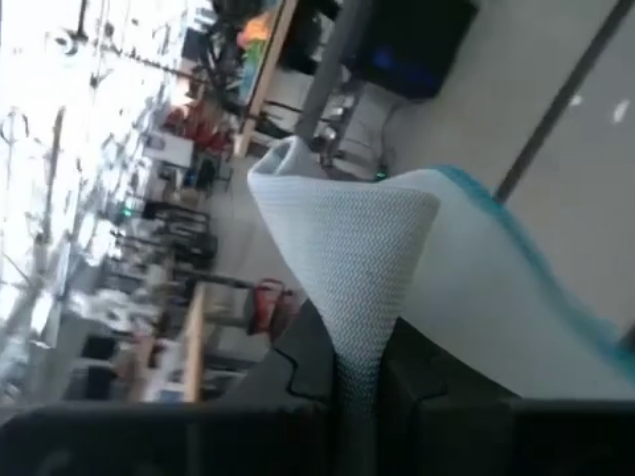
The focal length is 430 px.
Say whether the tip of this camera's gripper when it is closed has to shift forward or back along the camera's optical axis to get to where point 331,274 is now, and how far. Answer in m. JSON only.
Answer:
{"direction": "back", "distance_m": 0.026}

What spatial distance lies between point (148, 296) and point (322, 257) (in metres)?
3.570

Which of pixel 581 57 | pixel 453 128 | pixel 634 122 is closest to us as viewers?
pixel 634 122

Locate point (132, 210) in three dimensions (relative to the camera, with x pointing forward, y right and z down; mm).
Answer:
(4989, -2188, -321)

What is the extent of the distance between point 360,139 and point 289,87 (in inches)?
23.81

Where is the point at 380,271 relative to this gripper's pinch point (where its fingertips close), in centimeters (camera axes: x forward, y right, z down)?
(-3.0, 0.5, -1.4)

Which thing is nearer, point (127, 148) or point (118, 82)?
point (118, 82)

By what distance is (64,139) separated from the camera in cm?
414.0

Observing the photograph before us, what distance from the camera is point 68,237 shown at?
4.533m

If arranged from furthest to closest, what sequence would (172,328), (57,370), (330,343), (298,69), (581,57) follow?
(57,370) > (172,328) > (298,69) > (581,57) > (330,343)

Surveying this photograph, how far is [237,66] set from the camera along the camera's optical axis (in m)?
2.601

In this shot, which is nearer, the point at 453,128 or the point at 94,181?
the point at 453,128

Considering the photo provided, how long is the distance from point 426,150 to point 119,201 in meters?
3.926

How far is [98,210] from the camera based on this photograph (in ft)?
15.522

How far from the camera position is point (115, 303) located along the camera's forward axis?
3.219 m

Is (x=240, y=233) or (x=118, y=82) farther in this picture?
(x=240, y=233)

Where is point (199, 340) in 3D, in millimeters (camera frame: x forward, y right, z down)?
(2467, -692, 598)

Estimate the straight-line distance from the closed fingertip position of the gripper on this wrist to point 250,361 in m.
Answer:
3.028

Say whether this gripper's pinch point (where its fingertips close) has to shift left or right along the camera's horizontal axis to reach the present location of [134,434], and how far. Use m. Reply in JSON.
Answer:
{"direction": "left", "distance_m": 0.022}

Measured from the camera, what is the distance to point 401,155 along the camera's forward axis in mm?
2390

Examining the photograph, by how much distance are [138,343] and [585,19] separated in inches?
133.37

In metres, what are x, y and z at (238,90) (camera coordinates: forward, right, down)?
(2.637, -0.489, -0.913)

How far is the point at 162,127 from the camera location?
15.694 ft

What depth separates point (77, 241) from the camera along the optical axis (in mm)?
4634

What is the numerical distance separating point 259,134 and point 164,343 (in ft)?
5.345

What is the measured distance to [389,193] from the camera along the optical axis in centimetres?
8.0

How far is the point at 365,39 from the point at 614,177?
49.74 inches
